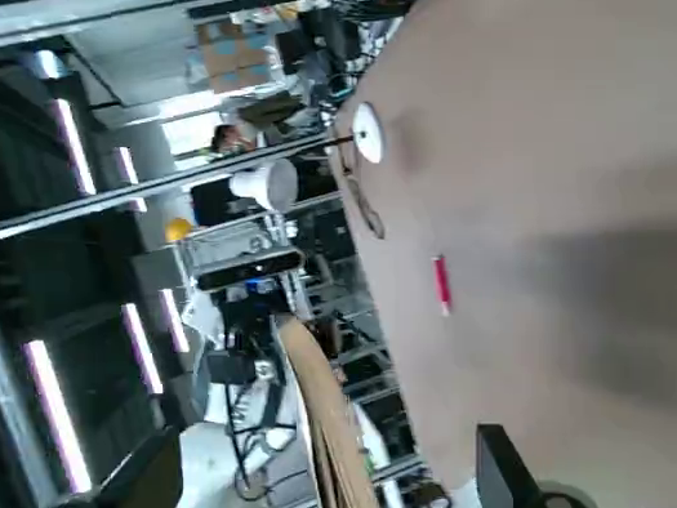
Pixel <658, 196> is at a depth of 41 centimetres.
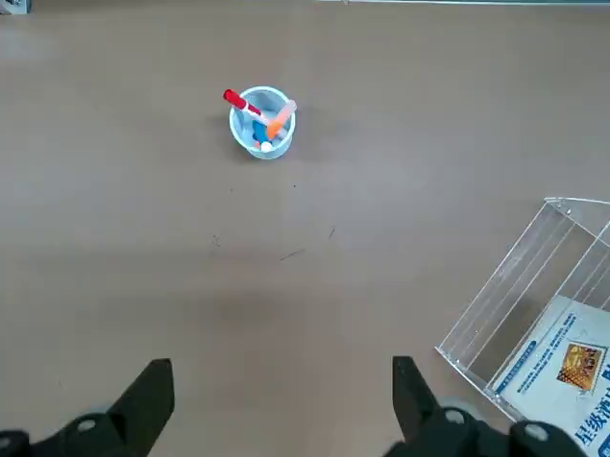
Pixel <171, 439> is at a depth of 63 centimetres.
